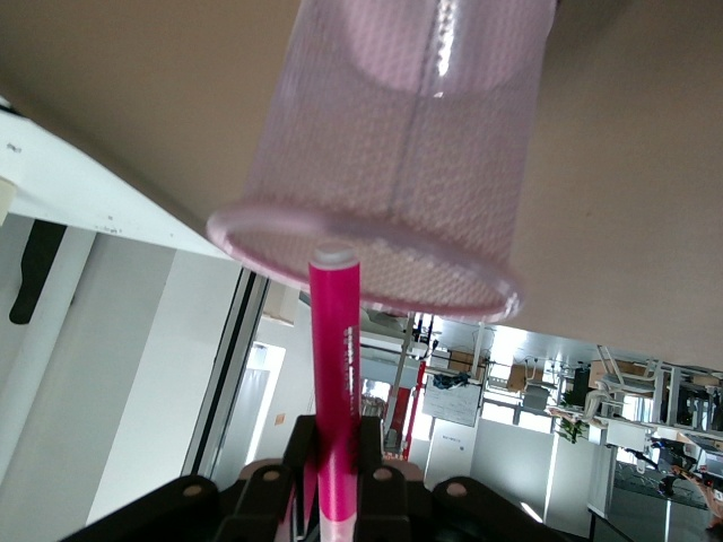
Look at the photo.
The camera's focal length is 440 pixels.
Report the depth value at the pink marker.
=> The pink marker sits about 12.7 centimetres away.
